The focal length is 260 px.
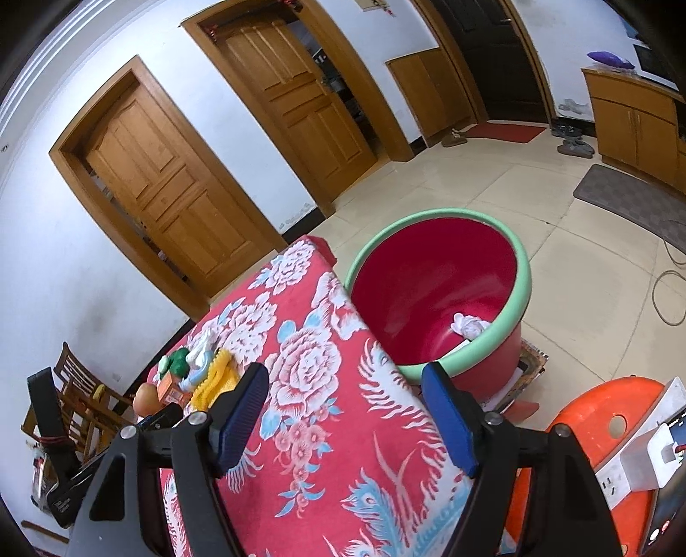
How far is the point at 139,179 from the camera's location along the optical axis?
1.45 metres

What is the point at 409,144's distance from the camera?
77.81 inches

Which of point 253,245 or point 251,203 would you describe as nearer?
point 251,203

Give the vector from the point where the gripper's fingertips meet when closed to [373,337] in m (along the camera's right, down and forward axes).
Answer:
(0.028, 0.003, 0.132)

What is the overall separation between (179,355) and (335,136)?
88.58 inches

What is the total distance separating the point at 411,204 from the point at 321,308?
1.39 meters

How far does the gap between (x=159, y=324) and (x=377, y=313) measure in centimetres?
208.5

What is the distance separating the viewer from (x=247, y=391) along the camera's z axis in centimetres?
9.1

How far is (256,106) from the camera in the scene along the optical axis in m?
1.38

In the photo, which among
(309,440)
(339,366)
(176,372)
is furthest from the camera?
(176,372)

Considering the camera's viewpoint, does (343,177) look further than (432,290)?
Yes

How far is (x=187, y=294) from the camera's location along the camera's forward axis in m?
1.87

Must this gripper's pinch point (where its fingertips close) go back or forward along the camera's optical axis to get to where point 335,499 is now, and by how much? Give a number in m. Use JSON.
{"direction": "forward", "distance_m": 0.034}

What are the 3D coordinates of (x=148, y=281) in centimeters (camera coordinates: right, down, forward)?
(-147.8, -12.6, 158.8)

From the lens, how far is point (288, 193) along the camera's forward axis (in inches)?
70.42

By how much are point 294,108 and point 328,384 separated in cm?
224.2

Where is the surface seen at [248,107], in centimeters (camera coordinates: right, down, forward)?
(-65.1, -129.5, 135.6)

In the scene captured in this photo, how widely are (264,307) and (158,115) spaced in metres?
2.02

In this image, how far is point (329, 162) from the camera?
82.12 inches

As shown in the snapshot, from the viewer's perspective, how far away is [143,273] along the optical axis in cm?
153.9

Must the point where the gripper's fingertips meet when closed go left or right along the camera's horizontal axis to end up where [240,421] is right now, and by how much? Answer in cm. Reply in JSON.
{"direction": "left", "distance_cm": 3.7}

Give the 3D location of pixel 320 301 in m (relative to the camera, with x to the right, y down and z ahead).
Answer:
(-0.030, 0.005, 0.343)

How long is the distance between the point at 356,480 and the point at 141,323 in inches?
89.10

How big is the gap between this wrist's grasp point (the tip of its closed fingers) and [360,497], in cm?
11.7

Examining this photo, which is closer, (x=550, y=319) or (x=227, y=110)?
(x=550, y=319)

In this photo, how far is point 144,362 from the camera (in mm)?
1822

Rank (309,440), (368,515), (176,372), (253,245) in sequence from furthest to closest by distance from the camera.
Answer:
(253,245)
(176,372)
(309,440)
(368,515)
